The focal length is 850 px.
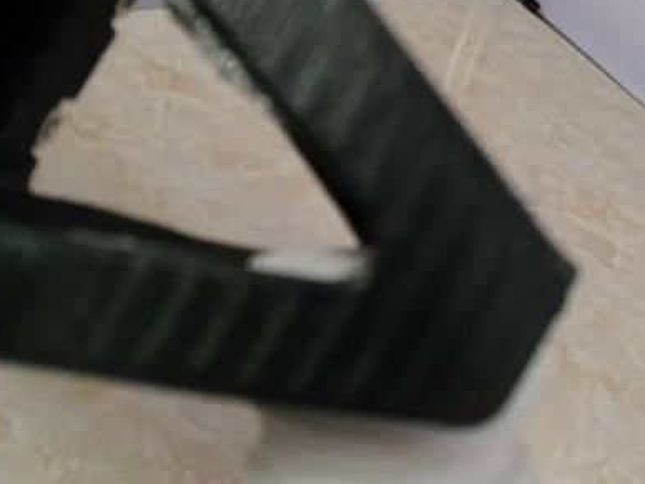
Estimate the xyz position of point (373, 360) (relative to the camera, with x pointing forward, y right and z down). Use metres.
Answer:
(0.061, 0.004, 0.009)

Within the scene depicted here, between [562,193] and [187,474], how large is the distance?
0.350 meters

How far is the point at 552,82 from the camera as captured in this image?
71.4 centimetres

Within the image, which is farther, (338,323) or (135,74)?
(135,74)

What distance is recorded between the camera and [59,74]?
0.338ft

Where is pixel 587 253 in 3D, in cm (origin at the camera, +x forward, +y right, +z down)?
(54.9, 17.6, 0.8)

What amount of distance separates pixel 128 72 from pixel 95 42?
0.491 m

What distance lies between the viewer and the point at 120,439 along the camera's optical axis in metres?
0.373

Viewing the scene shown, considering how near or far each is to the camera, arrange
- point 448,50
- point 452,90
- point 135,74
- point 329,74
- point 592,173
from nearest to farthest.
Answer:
point 329,74, point 135,74, point 592,173, point 452,90, point 448,50

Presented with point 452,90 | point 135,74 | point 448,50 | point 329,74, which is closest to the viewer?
point 329,74

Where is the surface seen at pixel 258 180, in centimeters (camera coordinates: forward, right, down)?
(52.6, -4.0, -3.8)

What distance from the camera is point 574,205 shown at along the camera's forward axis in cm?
58.4

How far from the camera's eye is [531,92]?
0.691m

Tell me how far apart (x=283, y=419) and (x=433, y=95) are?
3.0cm

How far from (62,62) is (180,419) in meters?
0.305

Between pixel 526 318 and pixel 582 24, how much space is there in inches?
32.51

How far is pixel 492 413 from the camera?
6.3cm

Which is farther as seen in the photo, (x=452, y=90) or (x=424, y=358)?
(x=452, y=90)

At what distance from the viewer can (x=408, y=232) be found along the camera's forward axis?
0.060 m

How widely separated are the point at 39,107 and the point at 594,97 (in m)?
0.677

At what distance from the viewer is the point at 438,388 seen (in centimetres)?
6.2

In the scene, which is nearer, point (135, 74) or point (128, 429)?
point (128, 429)

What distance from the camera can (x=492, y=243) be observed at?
0.202 ft
